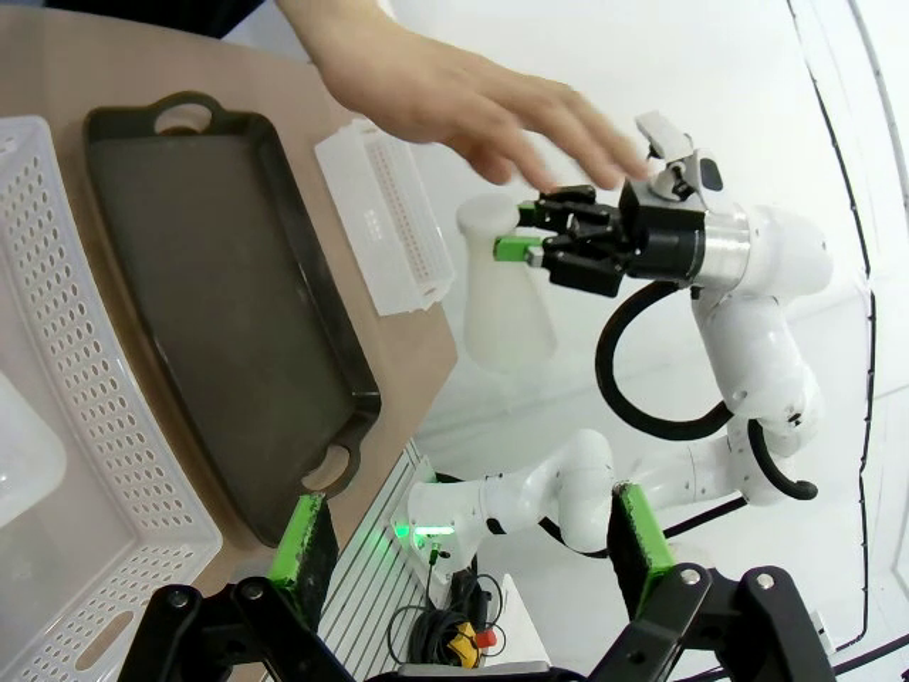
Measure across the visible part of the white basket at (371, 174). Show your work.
Real span ~ 27.7 cm
Opposite edges: (352, 122), (421, 309)
Span in the image = sqrt((421 - 352)**2 + (309 - 122)**2) = 199 px
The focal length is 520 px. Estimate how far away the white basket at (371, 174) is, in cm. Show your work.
Depth = focal length * real span / span in the image = 520 * 27.7 / 199 = 72.4 cm
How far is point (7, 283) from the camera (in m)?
0.240
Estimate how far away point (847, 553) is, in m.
1.685
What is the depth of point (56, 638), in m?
0.202
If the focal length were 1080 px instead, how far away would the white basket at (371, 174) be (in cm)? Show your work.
Depth = focal length * real span / span in the image = 1080 * 27.7 / 199 = 150.3 cm
